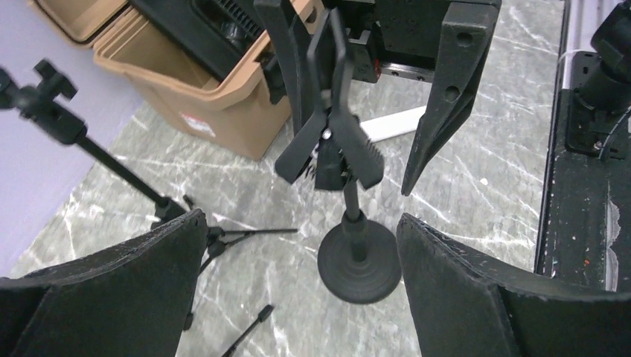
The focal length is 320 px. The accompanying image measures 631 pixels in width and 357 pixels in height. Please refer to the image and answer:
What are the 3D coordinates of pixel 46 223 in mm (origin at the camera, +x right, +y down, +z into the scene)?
(-447, 72, 529)

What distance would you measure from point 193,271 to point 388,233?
0.329 m

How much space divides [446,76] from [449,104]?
1.8cm

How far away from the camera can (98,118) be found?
0.565m

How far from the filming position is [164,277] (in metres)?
0.107

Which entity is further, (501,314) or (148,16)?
(148,16)

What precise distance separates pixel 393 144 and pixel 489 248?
19.8cm

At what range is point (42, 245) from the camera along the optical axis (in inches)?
20.05

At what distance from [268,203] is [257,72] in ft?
0.631

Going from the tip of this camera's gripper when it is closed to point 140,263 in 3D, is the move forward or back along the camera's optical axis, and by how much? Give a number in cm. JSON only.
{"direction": "back", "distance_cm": 5.7}

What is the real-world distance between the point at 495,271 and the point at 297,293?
35.8 cm

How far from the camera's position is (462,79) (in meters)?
0.169

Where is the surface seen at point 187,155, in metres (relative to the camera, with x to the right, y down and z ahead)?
(-0.220, -0.044, 0.553)

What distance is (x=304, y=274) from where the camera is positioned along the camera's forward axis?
1.389ft

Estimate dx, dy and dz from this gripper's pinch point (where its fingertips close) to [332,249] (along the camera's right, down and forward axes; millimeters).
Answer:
(30, 72, 270)

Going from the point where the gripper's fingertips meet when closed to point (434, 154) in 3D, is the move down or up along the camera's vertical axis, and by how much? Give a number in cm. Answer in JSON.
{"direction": "up", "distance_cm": 3.6}

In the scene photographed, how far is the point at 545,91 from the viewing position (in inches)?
19.79

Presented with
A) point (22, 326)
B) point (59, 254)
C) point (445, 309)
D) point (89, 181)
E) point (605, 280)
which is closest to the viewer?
point (22, 326)

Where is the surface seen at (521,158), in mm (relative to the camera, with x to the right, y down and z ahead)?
(295, -32, 454)

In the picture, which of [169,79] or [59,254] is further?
[59,254]

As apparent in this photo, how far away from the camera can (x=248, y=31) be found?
0.502 m

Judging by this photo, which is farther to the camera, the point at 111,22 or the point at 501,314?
the point at 111,22

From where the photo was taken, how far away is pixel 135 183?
27.9 centimetres

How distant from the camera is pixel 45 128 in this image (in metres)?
0.202

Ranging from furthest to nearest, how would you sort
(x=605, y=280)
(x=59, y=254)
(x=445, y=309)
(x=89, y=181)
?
(x=89, y=181) > (x=59, y=254) > (x=605, y=280) > (x=445, y=309)

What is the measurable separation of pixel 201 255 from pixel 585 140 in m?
0.528

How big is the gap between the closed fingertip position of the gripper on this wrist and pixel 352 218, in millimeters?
141
